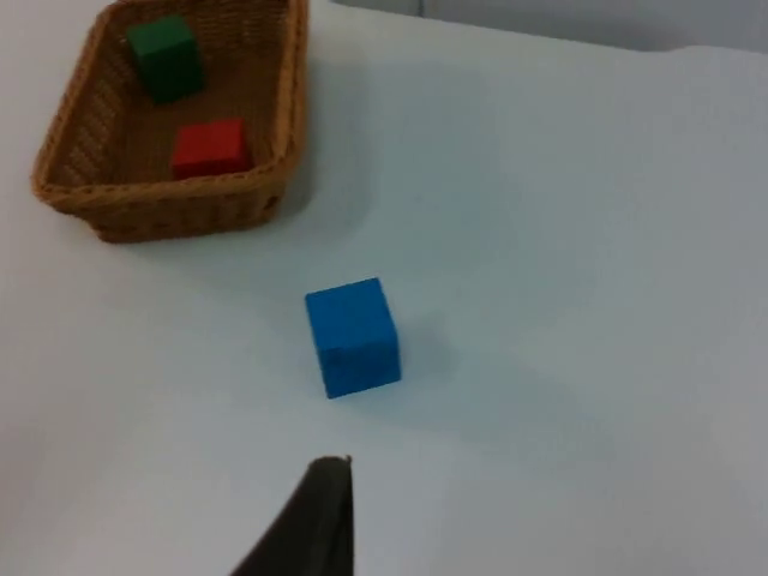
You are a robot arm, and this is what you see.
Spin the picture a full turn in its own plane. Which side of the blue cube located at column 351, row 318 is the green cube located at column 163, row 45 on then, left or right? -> left
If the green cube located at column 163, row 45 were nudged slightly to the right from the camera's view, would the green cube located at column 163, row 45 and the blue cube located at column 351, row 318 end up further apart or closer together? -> closer together
